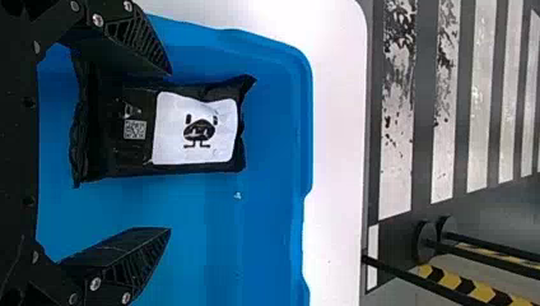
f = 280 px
Is the width of the white label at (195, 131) greater than 1.6 inches?
Options: Yes | No
Answer: Yes
In the wrist camera's frame, what's the left/right, up/down and forward/back translation from the black packet at (131, 140) to the white label at (195, 131)?
Options: right by 1.5 inches, then up by 0.3 inches, then forward by 0.8 inches | left by 1.5 inches, then up by 0.3 inches, then forward by 0.8 inches
Answer: right by 1.5 inches, then up by 0.3 inches, then forward by 0.8 inches
